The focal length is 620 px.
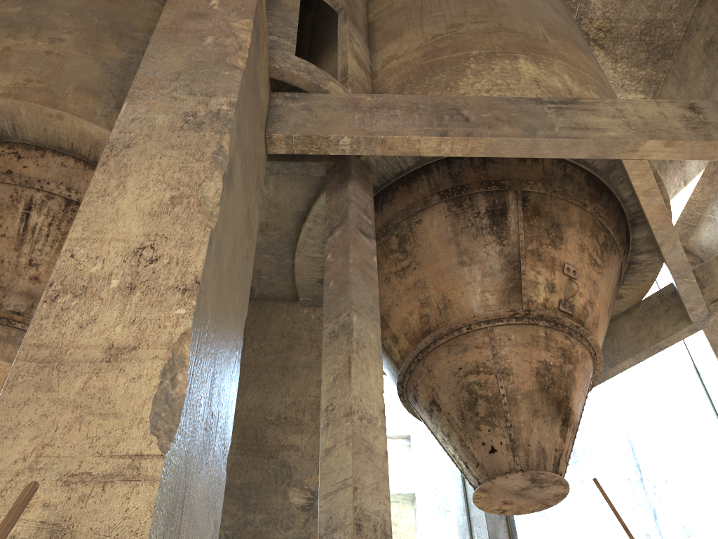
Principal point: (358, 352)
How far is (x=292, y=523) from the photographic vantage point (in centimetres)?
561

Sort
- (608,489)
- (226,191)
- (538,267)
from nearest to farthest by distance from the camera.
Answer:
(226,191) < (538,267) < (608,489)

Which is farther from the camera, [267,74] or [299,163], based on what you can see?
[299,163]

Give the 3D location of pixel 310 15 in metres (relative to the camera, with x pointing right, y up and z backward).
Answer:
(-0.76, 5.32, -9.73)

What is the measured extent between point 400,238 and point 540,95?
1.77 meters

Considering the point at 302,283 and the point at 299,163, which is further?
the point at 302,283

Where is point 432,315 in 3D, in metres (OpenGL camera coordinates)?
(0.67, 0.34, -5.62)

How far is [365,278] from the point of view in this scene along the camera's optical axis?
189 inches

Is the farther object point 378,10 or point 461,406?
point 378,10

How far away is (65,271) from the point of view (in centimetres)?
259

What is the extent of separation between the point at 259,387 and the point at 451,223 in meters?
2.62

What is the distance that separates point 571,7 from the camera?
9.71 metres

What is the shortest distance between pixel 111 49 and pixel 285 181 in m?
2.23

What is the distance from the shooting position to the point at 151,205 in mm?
2876

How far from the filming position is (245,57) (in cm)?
388

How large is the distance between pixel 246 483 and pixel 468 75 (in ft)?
14.4

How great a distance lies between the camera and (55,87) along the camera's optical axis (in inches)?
217

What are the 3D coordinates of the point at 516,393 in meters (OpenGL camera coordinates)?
(1.33, -0.34, -5.22)

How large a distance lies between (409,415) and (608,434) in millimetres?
32356

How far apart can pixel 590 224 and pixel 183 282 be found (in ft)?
14.7

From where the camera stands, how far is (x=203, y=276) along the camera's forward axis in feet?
8.68

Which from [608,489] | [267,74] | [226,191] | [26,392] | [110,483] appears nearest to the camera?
[110,483]

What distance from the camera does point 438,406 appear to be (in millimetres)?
5597
